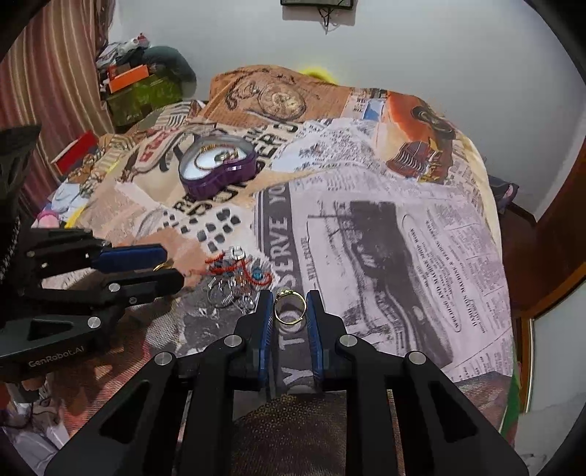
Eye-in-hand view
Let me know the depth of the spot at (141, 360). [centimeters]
10

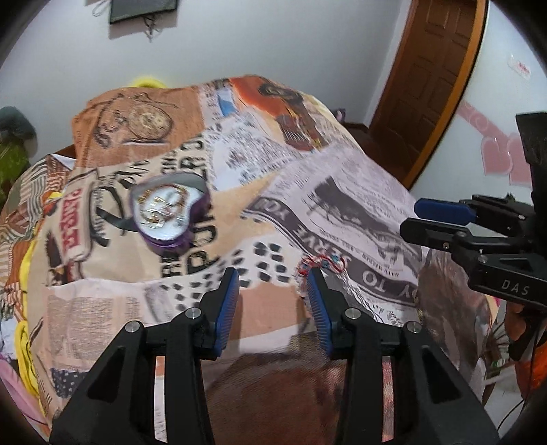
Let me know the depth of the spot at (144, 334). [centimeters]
6

